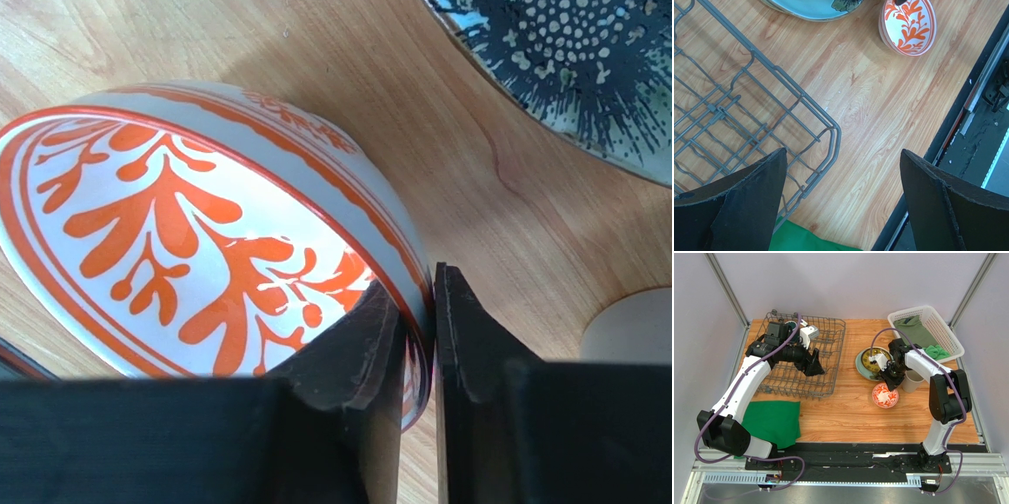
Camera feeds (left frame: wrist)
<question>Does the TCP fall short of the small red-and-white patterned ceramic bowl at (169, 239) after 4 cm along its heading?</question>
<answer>no</answer>
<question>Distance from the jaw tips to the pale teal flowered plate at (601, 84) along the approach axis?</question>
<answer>Around 1 cm forward.</answer>
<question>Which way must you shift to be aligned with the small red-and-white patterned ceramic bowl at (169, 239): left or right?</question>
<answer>My answer: left.</answer>
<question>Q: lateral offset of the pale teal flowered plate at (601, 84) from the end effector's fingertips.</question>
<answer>Estimate: 4 cm right.</answer>
